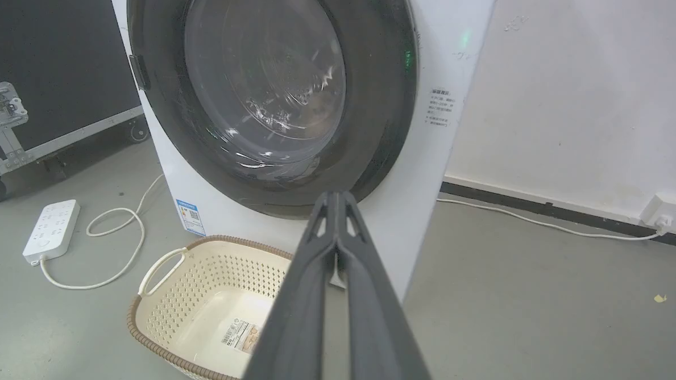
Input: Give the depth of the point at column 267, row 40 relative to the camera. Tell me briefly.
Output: 43.8 centimetres, roughly.
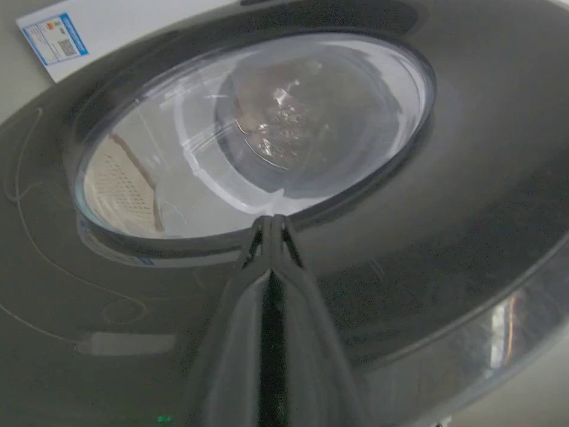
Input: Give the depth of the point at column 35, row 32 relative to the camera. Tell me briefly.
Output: 48.5 centimetres, roughly.
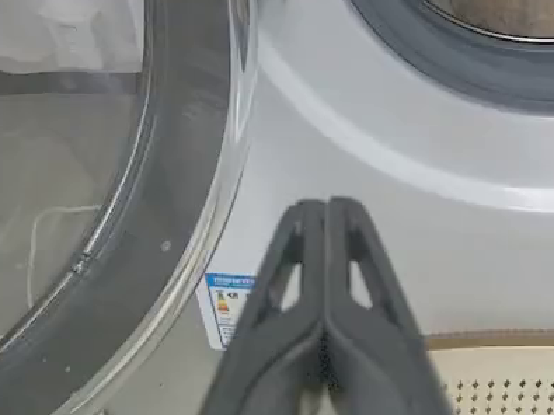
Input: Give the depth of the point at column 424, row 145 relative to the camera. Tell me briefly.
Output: 52.2 centimetres, roughly.
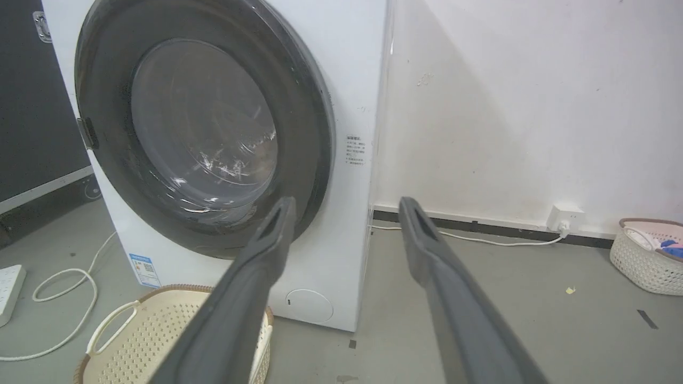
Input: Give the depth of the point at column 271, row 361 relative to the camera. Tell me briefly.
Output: 58.0 centimetres, roughly.
